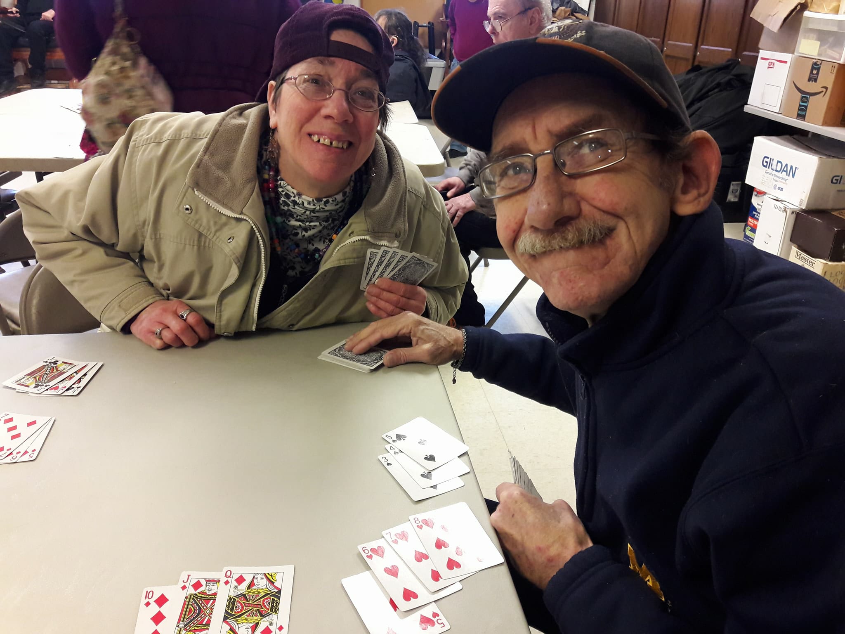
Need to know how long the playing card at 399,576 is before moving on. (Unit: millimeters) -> approx. 86 millimeters
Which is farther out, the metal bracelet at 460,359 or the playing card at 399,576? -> the metal bracelet
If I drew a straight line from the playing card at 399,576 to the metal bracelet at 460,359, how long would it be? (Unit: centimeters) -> approx. 39 centimeters
